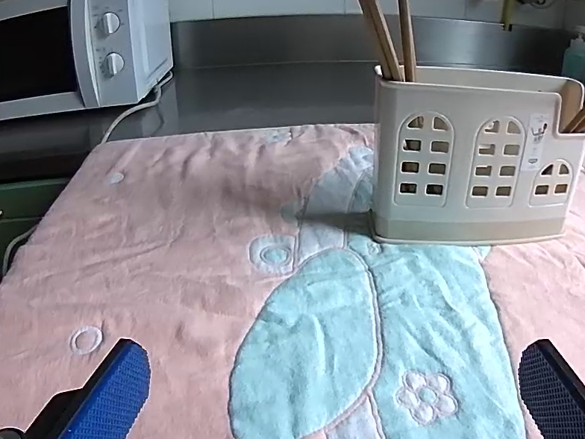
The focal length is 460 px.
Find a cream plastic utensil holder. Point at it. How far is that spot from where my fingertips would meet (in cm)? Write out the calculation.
Where the fingertips would meet: pixel (334, 333), depth ≈ 13.1 cm
Cream plastic utensil holder: pixel (472, 157), depth ≈ 36.4 cm
Forward = object depth − fingertip depth = 36.4 − 13.1 = 23.3 cm
Right of the fingertips ≈ 11.3 cm
Down from the fingertips ≈ -8.1 cm
Total distance = √(forward² + right² + down²) = √(23.3² + 11.3² + (-8.1)²) = 27.1 cm
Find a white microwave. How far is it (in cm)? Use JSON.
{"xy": [95, 42], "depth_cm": 70.3}
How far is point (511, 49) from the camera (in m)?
1.18
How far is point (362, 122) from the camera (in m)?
0.71
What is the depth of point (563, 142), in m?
0.36
